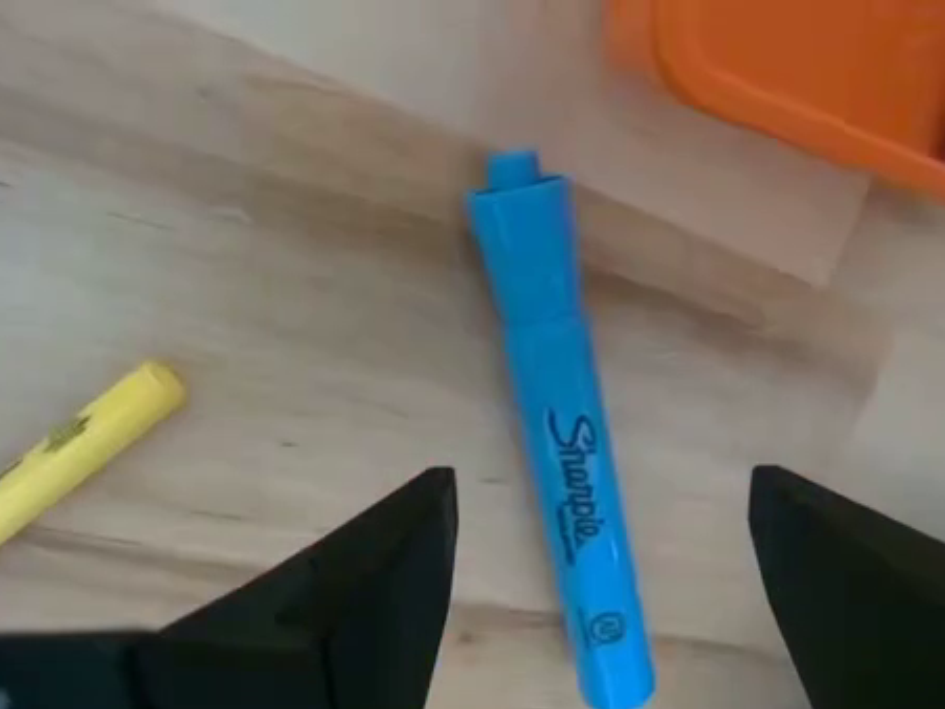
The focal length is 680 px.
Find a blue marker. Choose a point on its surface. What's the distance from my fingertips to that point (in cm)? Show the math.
Where the fingertips would meet: pixel (610, 502), depth: about 11.0 cm
Blue marker: pixel (566, 540), depth: about 13.7 cm
Ahead = object depth - fingertip depth = 13.7 - 11.0 = 2.7 cm
Right of the fingertips: about -0.6 cm
Down from the fingertips: about 1.2 cm
Straight-line distance = sqrt(ahead^2 + right^2 + down^2) = sqrt(2.7^2 + (-0.6)^2 + 1.2^2) = 3.0 cm
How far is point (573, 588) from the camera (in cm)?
14.1
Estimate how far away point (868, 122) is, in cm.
14.2
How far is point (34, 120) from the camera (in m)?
0.103
